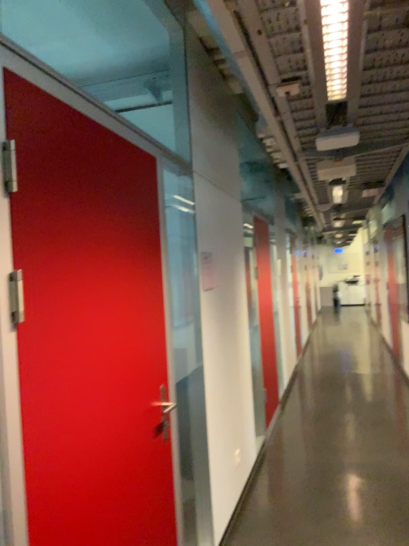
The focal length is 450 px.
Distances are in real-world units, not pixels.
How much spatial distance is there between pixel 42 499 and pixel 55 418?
0.62 ft

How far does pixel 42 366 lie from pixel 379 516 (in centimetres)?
264

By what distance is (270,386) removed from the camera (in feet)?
15.2

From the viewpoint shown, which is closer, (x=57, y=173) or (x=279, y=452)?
(x=57, y=173)

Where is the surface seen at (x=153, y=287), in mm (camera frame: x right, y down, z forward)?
(-204, 85, 1847)

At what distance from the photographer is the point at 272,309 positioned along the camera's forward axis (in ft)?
15.5

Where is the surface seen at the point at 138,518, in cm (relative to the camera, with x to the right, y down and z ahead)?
(-24, 91, 164)

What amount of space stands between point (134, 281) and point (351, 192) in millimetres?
3050

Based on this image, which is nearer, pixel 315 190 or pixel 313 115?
pixel 313 115

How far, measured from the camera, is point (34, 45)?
2904mm

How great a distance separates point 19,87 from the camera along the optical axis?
1.12 metres

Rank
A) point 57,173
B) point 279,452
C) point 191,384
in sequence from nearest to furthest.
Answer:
point 57,173
point 191,384
point 279,452

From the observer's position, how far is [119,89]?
3.25 metres

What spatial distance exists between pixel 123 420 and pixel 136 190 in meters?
0.85

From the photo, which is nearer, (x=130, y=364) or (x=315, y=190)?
(x=130, y=364)

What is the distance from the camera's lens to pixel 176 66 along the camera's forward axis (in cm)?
251

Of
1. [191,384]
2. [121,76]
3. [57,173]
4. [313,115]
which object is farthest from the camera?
[121,76]

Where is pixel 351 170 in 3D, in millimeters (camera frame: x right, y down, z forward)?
(1091, -710, 3352)

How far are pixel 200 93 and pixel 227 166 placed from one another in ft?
2.26

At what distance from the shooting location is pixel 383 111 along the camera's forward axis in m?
2.19

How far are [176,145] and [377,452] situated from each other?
301cm

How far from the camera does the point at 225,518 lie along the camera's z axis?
9.23 ft

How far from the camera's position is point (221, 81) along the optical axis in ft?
10.4
